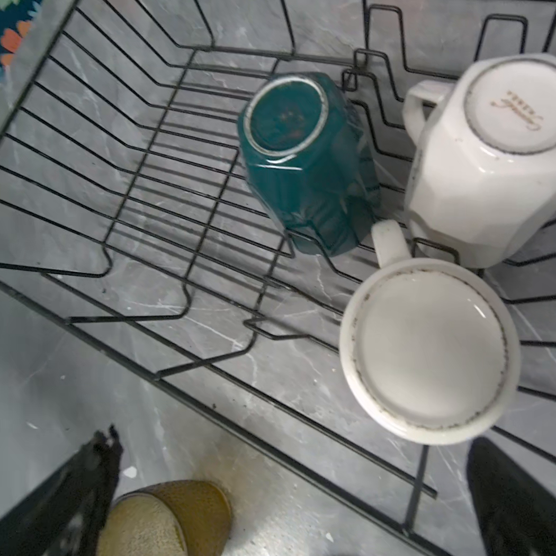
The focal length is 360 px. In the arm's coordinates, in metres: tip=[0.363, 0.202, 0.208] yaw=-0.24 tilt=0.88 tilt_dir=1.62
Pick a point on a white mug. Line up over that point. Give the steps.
White mug: pixel (430, 343)
Where the gripper would land: (367, 416)
Gap right in the image ~ 0.044 m
Gap up in the image ~ 0.035 m
Image right, in the arm's axes = (cos(yaw), sin(yaw)) = (cos(-0.24), sin(-0.24)) = (0.971, -0.238)
Image up, in the arm's axes = (-sin(yaw), cos(yaw)) = (0.238, 0.971)
Move = gap right * image right + gap up * image up = 0.044 * (0.971, -0.238) + 0.035 * (0.238, 0.971) = (0.051, 0.024) m
Target = tip + move = (0.363, 0.202) + (0.051, 0.024) = (0.414, 0.226) m
Length of the move = sqrt(0.051**2 + 0.024**2) = 0.056 m
Lined up already (within 0.02 m)? 0.056 >= 0.02, so no
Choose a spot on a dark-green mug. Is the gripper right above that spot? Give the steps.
Dark-green mug: pixel (310, 167)
Where the gripper would land: (367, 416)
Gap right in the image ~ -0.004 m
Gap up in the image ~ 0.117 m
Image right, in the arm's axes = (cos(yaw), sin(yaw)) = (cos(-0.24), sin(-0.24)) = (0.971, -0.238)
Image up, in the arm's axes = (-sin(yaw), cos(yaw)) = (0.238, 0.971)
Move = gap right * image right + gap up * image up = -0.004 * (0.971, -0.238) + 0.117 * (0.238, 0.971) = (0.024, 0.115) m
Target = tip + move = (0.363, 0.202) + (0.024, 0.115) = (0.387, 0.317) m
Length of the move = sqrt(0.024**2 + 0.115**2) = 0.117 m
Lined up (within 0.02 m)? 0.117 >= 0.02, so no
